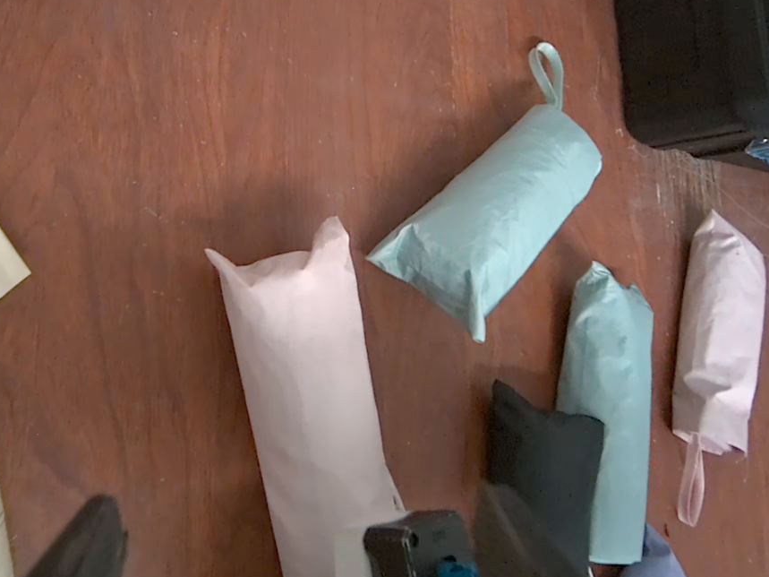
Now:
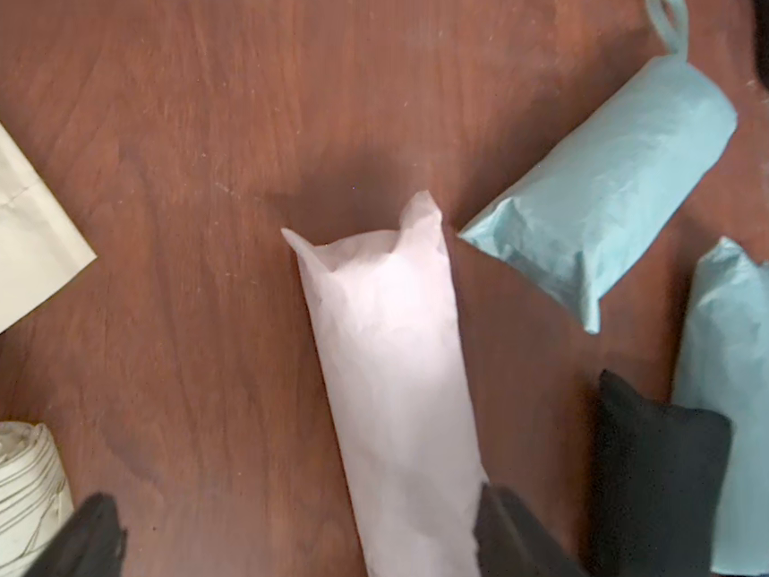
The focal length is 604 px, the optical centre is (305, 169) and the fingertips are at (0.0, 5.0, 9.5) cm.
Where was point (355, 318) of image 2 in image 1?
[272, 330]
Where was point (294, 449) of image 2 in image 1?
[215, 456]
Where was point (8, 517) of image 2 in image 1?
out of view
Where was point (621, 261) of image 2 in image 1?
[504, 280]
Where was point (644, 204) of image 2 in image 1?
[523, 231]
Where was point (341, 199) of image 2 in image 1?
[261, 224]
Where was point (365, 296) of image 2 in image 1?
[280, 310]
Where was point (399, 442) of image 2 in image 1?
[312, 444]
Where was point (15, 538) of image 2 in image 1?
out of view
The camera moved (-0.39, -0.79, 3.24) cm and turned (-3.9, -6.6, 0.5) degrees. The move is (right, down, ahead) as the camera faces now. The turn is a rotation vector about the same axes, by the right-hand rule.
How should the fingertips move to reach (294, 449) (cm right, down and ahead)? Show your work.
Same point in image 1: (215, 456)
Lens distortion: small
Corrected for the turn = (215, 456) rotated by (3.9, 6.6, -0.5) degrees = (289, 405)
Shift in y = 405 - 449 = -44 px
Pixels from centre = 405 - 169 = 236 px
Depth = (focal length · move down - pixels from centre · move ahead) / shift = (604 · (-0.79) - 236 · 3.24) / (-44) = (-477.16 - 764.64) / (-44) = -1241.8 / (-44) = 28.2 cm
Right of the camera ≈ -0.5 cm
Down from the camera ≈ 12.2 cm
Offset = (right, down, depth) - fingertips = (-0.5, 12.2, 28.2) - (0.0, 5.0, 9.5) = (-0.5, 7.2, 18.7) cm
If I closed now, would that point be between the fingertips? no
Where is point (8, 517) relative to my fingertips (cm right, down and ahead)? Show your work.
Same point in image 1: out of view, so can't triangulate
Estimated depth ≈ 18.7 cm
Right of the camera ≈ -9.2 cm
Down from the camera ≈ 10.1 cm
Offset = (right, down, depth) - fingertips = (-9.2, 10.1, 18.7) - (0.0, 5.0, 9.5) = (-9.2, 5.1, 9.2) cm
If I closed now, would that point be between the fingertips? no
